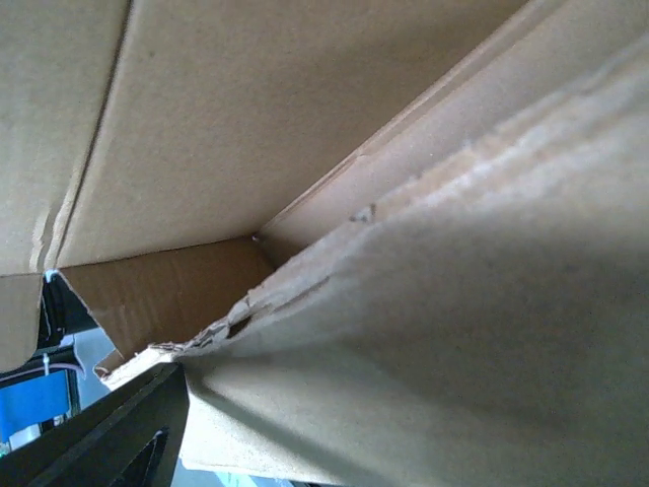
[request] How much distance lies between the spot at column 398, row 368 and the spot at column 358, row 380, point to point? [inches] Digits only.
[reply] 0.4
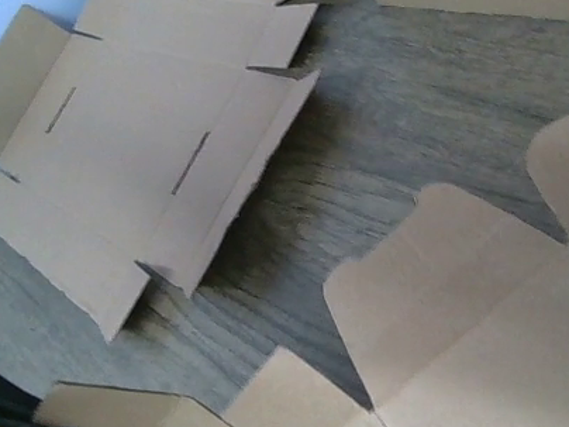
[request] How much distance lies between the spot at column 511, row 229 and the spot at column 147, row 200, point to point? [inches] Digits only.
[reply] 12.1
